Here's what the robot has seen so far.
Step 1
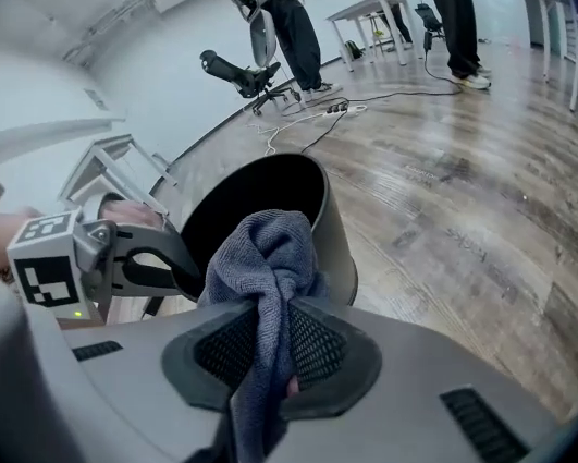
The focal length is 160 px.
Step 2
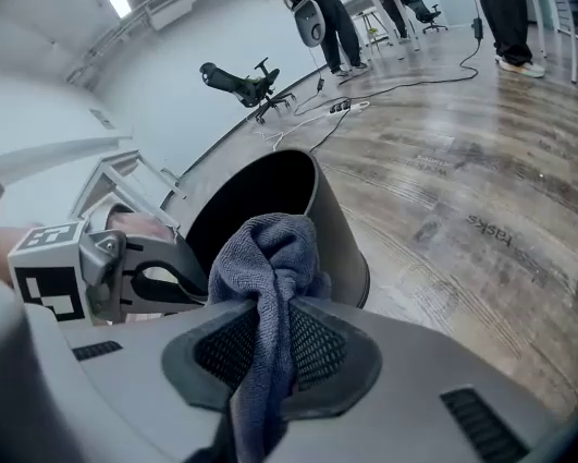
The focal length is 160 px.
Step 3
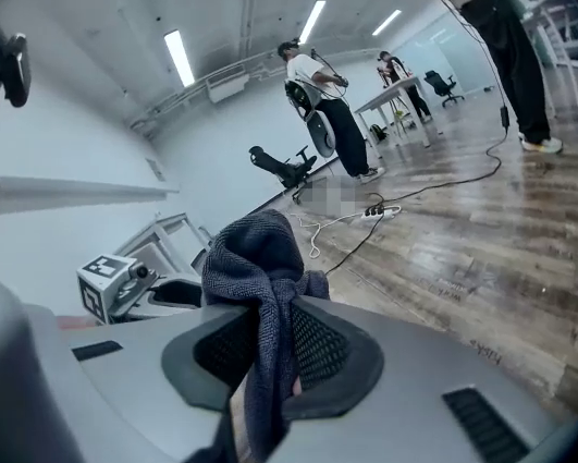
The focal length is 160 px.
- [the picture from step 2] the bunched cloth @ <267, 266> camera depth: 8 centimetres.
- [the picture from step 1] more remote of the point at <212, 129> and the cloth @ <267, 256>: The point at <212, 129>.
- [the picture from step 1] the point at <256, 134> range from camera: 125 centimetres.
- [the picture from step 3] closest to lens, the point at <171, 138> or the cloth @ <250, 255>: The cloth @ <250, 255>.
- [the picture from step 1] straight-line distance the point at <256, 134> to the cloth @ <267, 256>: 146 centimetres.
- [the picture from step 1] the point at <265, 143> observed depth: 102 centimetres.
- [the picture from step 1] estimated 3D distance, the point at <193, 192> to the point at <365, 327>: 136 centimetres.
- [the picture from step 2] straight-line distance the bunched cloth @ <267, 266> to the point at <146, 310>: 17 centimetres.
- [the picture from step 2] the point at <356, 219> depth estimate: 40 centimetres.
